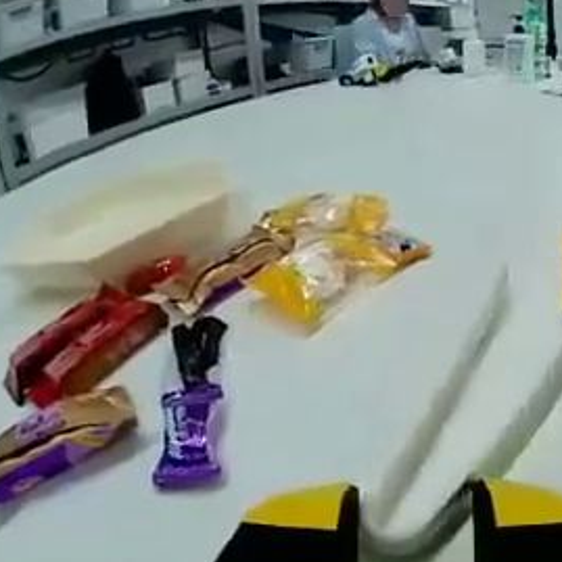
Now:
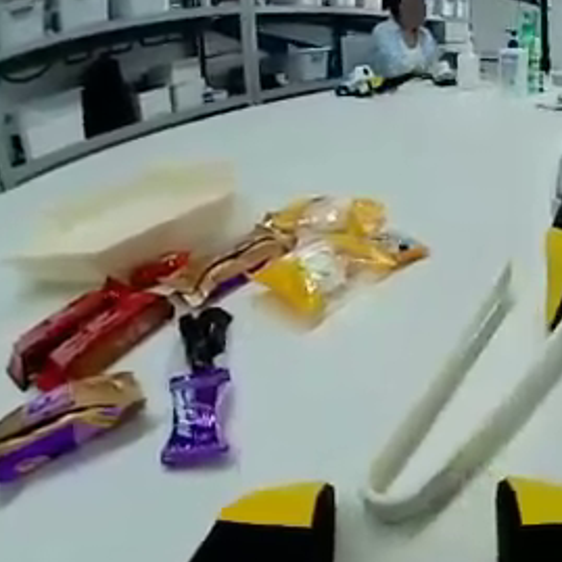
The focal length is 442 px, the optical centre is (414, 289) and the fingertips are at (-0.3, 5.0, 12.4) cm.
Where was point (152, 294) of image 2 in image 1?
[145, 302]
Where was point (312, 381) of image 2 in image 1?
[308, 394]
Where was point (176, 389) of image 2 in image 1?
[168, 406]
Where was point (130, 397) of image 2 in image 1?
[122, 415]
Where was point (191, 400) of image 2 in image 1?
[182, 418]
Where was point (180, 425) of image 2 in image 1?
[171, 445]
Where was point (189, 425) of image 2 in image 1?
[180, 446]
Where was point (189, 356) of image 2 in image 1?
[181, 370]
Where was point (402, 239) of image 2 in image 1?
[403, 238]
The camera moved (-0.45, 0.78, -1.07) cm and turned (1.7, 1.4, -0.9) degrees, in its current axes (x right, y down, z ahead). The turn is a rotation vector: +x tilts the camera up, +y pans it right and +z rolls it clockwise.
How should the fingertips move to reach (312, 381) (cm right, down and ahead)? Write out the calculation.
In image 1: (308, 394)
Lens distortion: small
Without the rotation = (308, 394) rotated by (-1.7, -1.4, 0.9) degrees = (294, 407)
Shift in y = 407 - 381 = 26 px
Pixels from centre = 407 - 289 = 118 px
Depth = (focal length * move down - pixels from centre * move ahead) / shift = (442 * 0.78 - 118 * (-1.07)) / 26 = (344.76 - (-126.26)) / 26 = 471.02 / 26 = 18.1 cm
Right of the camera ~ -4.3 cm
Down from the camera ~ 3.9 cm
Offset = (right, down, depth) - fingertips = (-4.3, 3.9, 18.1) - (-0.3, 5.0, 12.4) = (-4.0, -1.1, 5.7) cm
Between the fingers? no
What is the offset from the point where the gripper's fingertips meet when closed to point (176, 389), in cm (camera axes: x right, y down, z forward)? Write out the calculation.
In image 1: (168, 406)
Lens distortion: too large to triangulate
Depth ~ 15.2 cm
Right of the camera ~ -9.3 cm
Down from the camera ~ 3.9 cm
Offset = (right, down, depth) - fingertips = (-9.3, 3.9, 15.2) - (-0.3, 5.0, 12.4) = (-9.0, -1.1, 2.8) cm
Between the fingers? no
